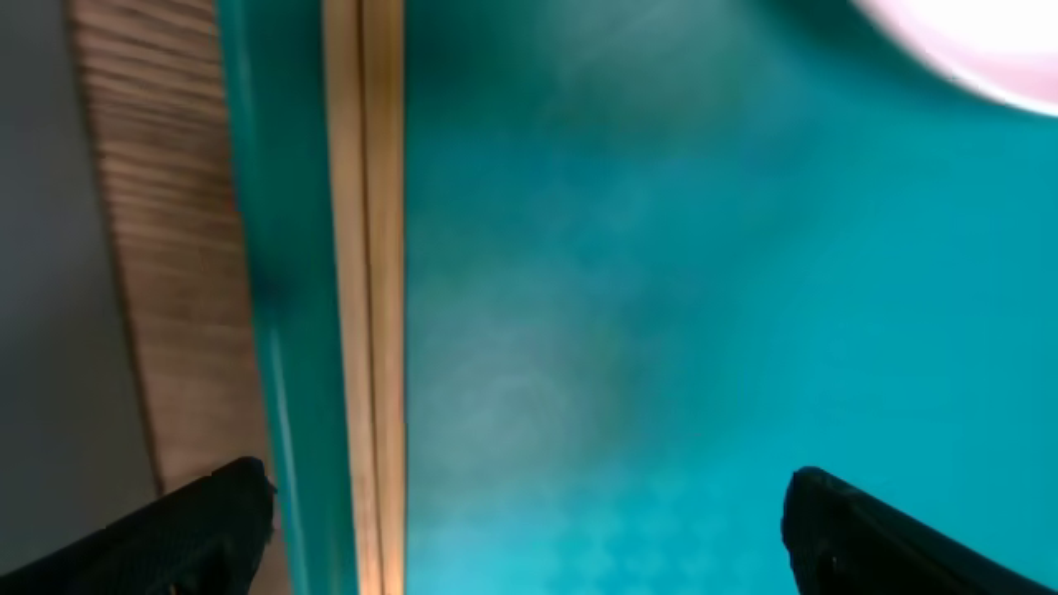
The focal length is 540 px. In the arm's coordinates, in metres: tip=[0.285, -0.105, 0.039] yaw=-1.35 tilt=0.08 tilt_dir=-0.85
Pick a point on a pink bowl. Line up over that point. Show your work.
Pink bowl: at (982, 42)
Where the gripper would land: (514, 358)
Offset right in the picture ≈ 0.085 m
Offset up in the picture ≈ 0.074 m
Picture right, in the arm's axes = (cos(yaw), sin(yaw)) = (cos(-1.35), sin(-1.35)) = (0.219, -0.976)
Picture up, in the arm's axes = (-sin(yaw), cos(yaw)) = (0.976, 0.219)
Move = offset right * picture right + offset up * picture up = 0.085 * (0.219, -0.976) + 0.074 * (0.976, 0.219) = (0.091, -0.067) m
Target = tip + move = (0.285, -0.105) + (0.091, -0.067) = (0.376, -0.172) m
Distance to move = sqrt(0.091^2 + (-0.067)^2) = 0.113 m
Lined up before the move (within 0.02 m)? 0.113 >= 0.02, so no
